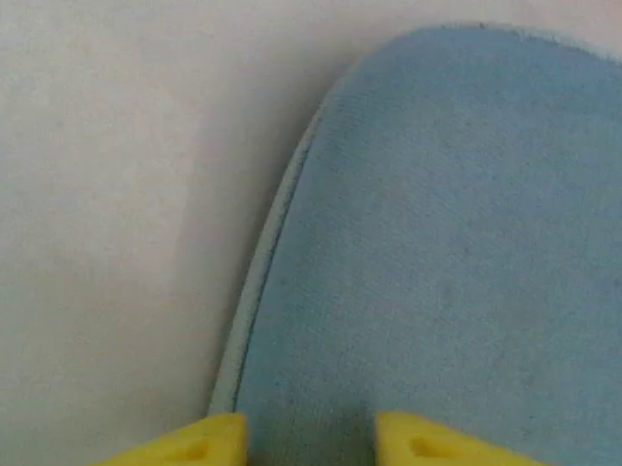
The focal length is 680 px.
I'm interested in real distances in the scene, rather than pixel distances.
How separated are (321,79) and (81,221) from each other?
46 millimetres

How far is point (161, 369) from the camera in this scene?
0.333ft

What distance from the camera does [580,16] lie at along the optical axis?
0.156 meters

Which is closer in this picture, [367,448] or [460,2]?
[367,448]

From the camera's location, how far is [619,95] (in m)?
0.100

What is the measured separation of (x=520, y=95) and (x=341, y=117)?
0.026 meters

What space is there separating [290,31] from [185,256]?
0.040m

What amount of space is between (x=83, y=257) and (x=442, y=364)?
0.169 feet

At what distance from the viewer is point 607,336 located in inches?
3.92

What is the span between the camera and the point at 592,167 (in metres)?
0.099

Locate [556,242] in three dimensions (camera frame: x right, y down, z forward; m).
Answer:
(0.035, 0.001, 0.098)

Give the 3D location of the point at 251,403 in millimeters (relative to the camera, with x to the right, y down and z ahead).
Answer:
(-8, 23, 93)

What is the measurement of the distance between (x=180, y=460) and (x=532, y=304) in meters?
0.053

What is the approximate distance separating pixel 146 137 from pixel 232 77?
0.017m

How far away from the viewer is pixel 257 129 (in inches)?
4.18

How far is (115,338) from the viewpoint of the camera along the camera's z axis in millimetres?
96

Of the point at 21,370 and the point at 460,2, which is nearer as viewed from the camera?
the point at 21,370

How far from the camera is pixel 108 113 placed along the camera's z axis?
9.1 centimetres

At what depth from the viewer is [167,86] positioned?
0.314 ft

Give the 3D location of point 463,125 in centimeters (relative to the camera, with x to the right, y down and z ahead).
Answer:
(2.1, -1.5, 9.5)
